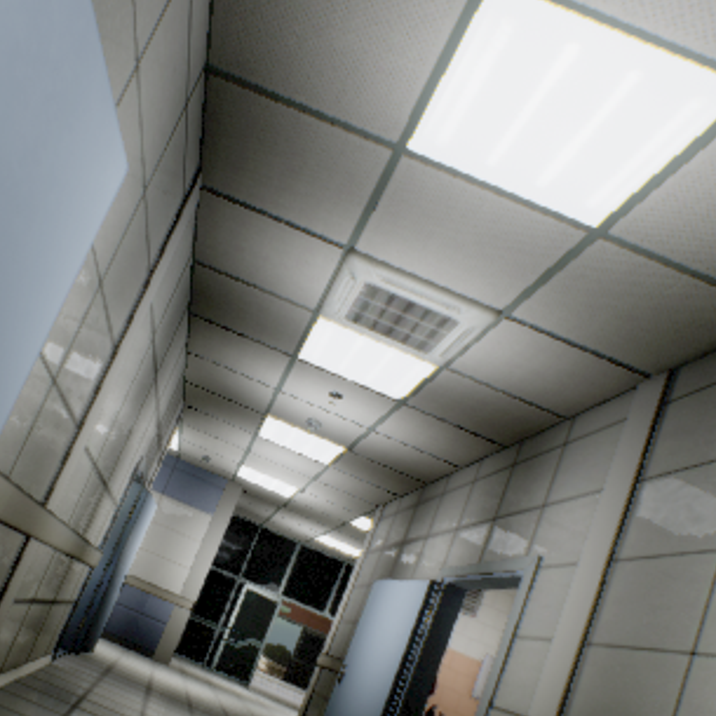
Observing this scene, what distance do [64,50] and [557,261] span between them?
10.1 feet

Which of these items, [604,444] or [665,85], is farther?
[604,444]

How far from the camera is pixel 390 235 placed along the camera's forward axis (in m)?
4.50

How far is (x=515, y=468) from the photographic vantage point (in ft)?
21.1

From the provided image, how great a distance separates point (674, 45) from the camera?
118 inches

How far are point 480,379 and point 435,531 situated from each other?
7.95ft

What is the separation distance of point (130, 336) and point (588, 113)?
2471mm

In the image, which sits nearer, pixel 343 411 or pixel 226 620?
pixel 343 411

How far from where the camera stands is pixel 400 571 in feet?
26.6

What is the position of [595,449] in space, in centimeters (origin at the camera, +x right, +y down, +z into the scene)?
(150, 65, 527)

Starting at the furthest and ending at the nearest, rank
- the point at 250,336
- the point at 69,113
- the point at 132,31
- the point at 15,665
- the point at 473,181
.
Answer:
the point at 250,336
the point at 15,665
the point at 473,181
the point at 132,31
the point at 69,113

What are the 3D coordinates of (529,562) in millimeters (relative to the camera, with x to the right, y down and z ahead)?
(1131, 1418, 5257)

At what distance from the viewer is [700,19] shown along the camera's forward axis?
288 cm

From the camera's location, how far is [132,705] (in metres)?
5.96

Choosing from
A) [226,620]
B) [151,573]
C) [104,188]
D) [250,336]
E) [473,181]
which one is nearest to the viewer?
[104,188]

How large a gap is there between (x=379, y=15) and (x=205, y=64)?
955mm

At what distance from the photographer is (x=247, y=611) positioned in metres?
14.9

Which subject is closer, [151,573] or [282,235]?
[282,235]

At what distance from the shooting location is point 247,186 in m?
4.51

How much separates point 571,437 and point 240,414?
4175 mm

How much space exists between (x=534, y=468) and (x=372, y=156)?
10.1 ft

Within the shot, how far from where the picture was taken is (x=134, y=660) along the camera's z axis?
992 cm

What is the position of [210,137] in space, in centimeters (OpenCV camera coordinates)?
(-83, -115, 421)
